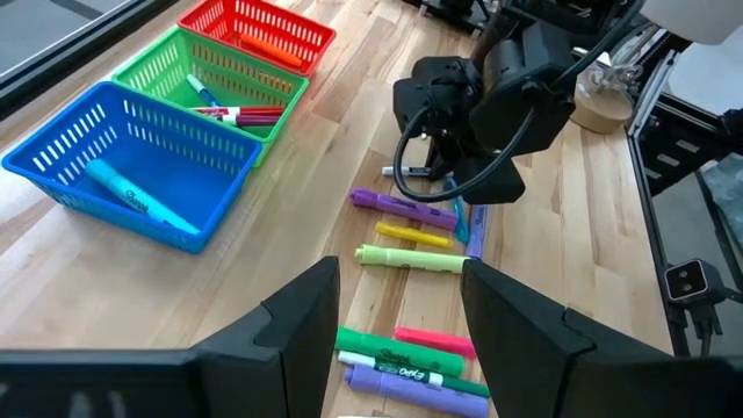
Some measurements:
### After rotating the picture half a turn, is the light-blue marker @ (x=99, y=170) on the left or right of the thick purple plastic marker @ (x=434, y=216)?
right

### For the light-blue marker @ (x=99, y=170) to switch to the other side of the gripper, must it move left or right in the camera's view?
right

